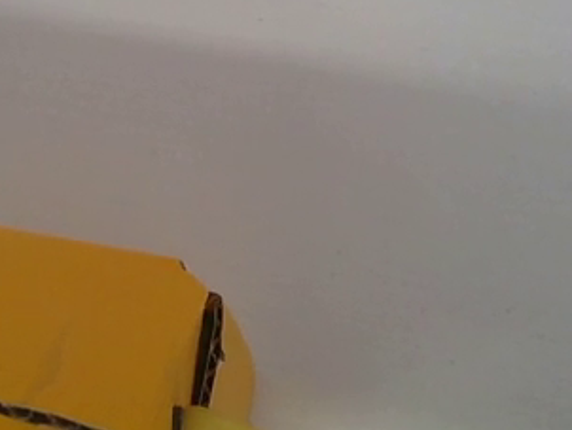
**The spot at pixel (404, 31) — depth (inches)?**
Roughly 8.9 inches

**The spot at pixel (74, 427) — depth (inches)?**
Roughly 3.1 inches

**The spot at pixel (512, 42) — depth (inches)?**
Roughly 8.8 inches

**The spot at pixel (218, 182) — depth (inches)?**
Roughly 8.5 inches

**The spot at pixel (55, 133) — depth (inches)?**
Roughly 8.8 inches

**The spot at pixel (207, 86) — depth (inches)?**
Roughly 8.9 inches

